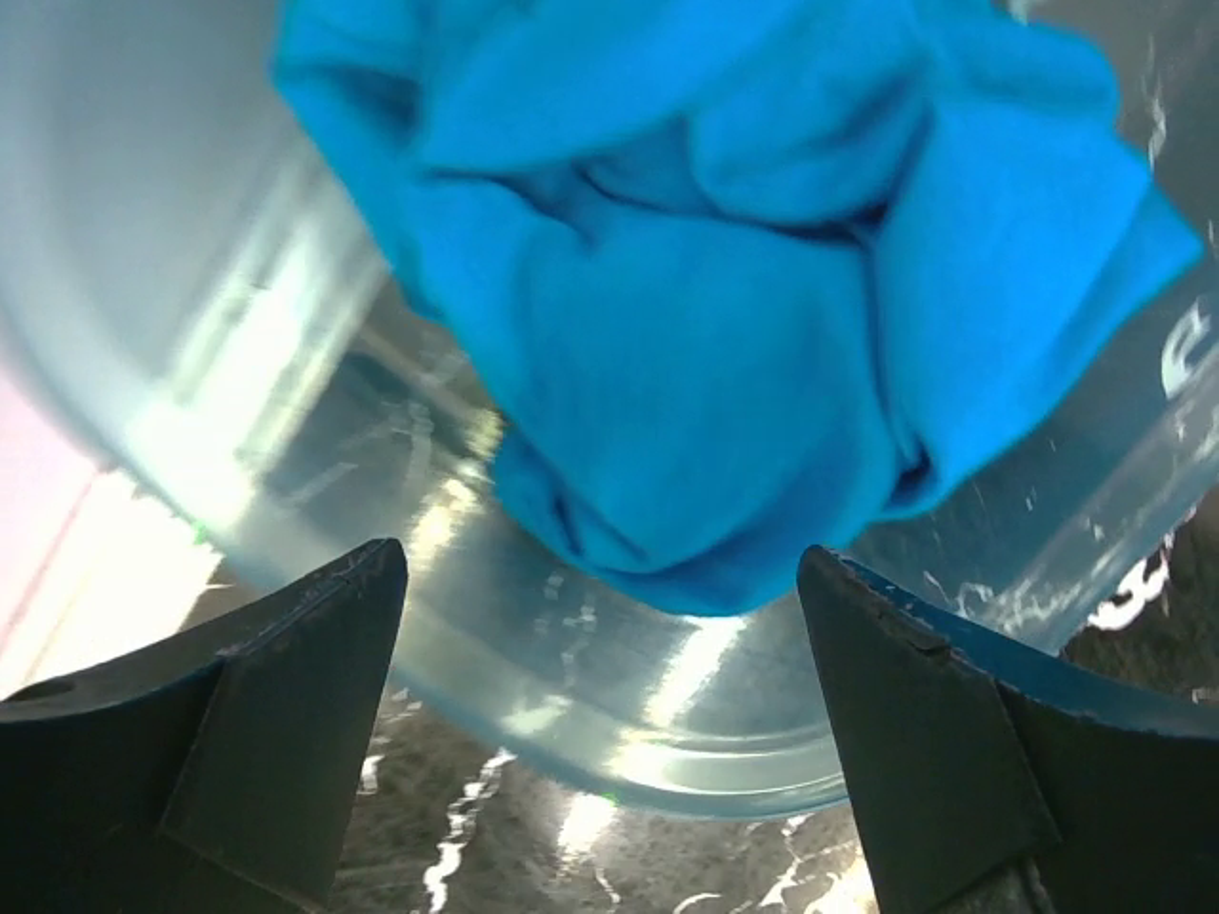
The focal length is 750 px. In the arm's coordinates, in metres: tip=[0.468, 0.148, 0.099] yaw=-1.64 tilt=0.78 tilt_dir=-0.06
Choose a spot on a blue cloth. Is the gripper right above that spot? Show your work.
Blue cloth: at (768, 261)
Going straight down, the gripper lands at: (604, 532)
Offset right in the picture ≈ 0.037 m
Offset up in the picture ≈ 0.064 m
Picture right, in the arm's axes = (cos(yaw), sin(yaw)) = (cos(-1.64), sin(-1.64)) = (-0.069, -0.998)
Picture up, in the arm's axes = (-sin(yaw), cos(yaw)) = (0.998, -0.069)
Move = offset right × picture right + offset up × picture up = 0.037 × (-0.069, -0.998) + 0.064 × (0.998, -0.069) = (0.061, -0.041) m
Goal = tip + move = (0.468, 0.148) + (0.061, -0.041) = (0.529, 0.107) m
Distance to move = √(0.061² + (-0.041)²) = 0.073 m
Lined up (within 0.02 m)? 0.073 ≥ 0.02, so no
